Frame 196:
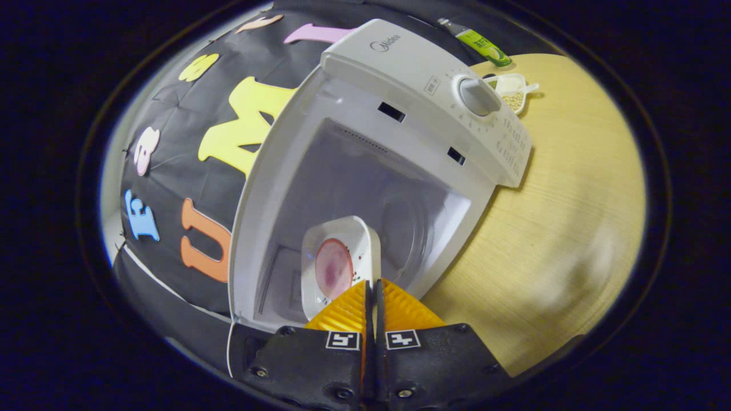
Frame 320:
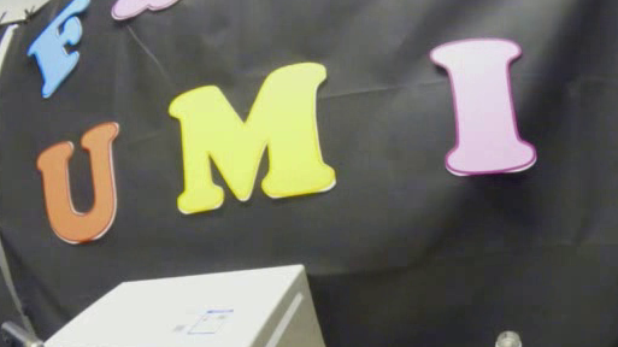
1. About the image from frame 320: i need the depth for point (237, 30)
0.824 m.
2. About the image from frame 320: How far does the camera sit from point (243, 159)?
Looks like 0.817 m.
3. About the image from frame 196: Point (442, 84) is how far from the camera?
Its depth is about 0.093 m.
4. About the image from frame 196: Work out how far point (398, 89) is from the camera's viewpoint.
Somewhere near 0.102 m.
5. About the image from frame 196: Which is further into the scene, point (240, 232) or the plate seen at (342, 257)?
The plate seen at (342, 257) is further away.
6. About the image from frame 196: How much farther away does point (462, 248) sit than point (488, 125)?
It's 0.103 m deeper.
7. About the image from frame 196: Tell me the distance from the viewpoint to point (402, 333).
Looks like 0.065 m.
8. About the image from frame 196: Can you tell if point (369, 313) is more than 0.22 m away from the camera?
nope
